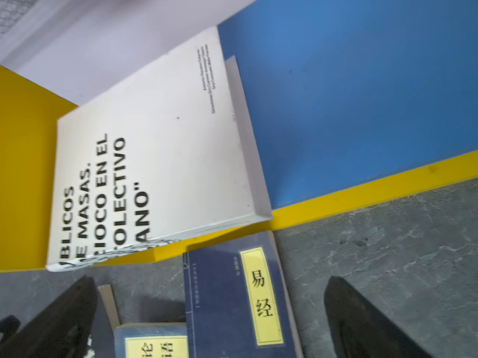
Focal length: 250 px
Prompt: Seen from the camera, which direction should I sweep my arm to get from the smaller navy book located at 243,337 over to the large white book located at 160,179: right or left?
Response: left

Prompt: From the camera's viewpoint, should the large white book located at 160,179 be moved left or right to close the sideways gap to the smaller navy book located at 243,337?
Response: right

